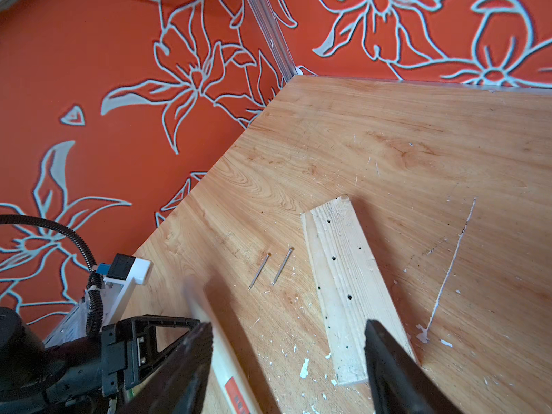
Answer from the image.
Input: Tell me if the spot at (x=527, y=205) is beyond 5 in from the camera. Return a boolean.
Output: true
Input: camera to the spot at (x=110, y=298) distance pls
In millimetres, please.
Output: approx. 322 mm
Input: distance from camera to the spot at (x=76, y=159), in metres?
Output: approx. 0.502 m
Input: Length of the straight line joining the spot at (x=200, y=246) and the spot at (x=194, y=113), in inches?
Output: approx. 12.8 in
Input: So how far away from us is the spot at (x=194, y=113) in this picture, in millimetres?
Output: approx. 606 mm
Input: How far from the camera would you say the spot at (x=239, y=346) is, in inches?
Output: approx. 13.5 in
